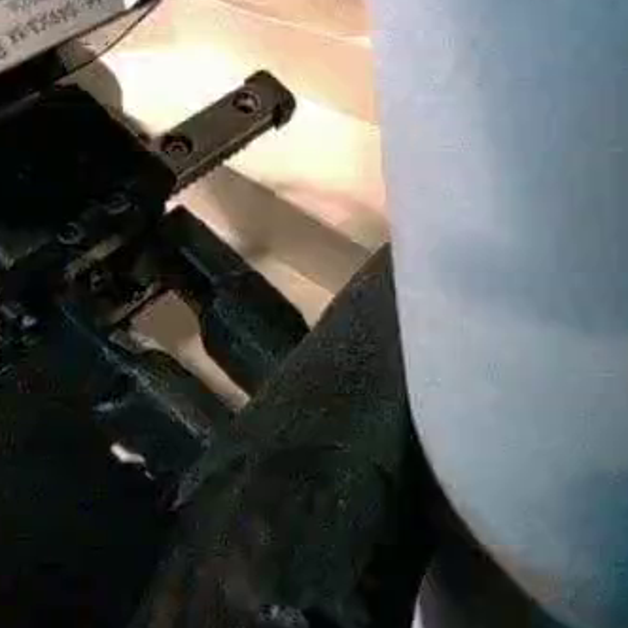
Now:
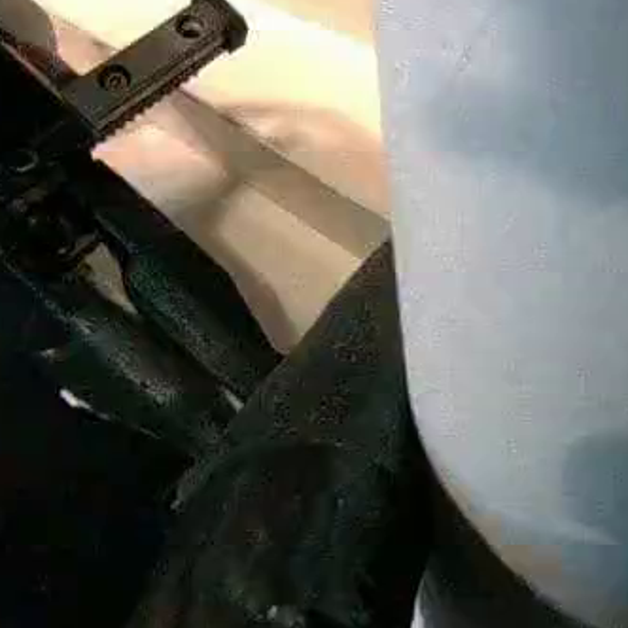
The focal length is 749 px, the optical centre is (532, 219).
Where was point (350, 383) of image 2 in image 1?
on the gripper
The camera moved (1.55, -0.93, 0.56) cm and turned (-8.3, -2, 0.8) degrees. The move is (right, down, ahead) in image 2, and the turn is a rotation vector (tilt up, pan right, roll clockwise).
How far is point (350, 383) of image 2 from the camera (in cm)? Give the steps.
In image 1: it moves with the camera, so can't triangulate
Estimated depth ≈ 7.0 cm
